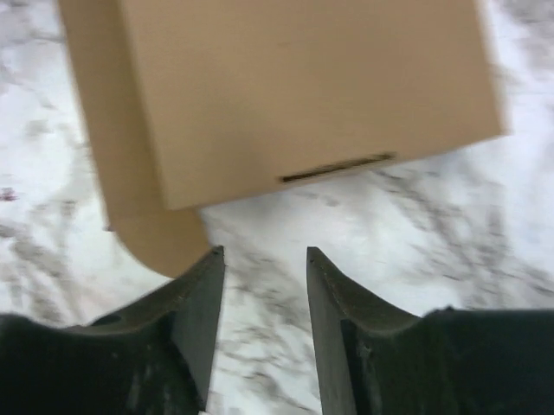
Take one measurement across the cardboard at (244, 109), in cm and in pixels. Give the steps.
True span ≈ 21.2 cm
Edge pixels: (91, 143), (486, 57)
Apparent span = √((486 − 91)² + (143 − 57)²) = 404 px
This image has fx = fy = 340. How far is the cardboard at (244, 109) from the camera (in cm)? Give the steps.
Depth = focal length × true span / apparent span = 340 × 21.2 / 404 = 17.8 cm
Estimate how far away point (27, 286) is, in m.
0.245
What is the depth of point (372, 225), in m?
0.238
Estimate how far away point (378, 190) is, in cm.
23.7
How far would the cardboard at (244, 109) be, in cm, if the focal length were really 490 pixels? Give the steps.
Depth = focal length × true span / apparent span = 490 × 21.2 / 404 = 25.7 cm
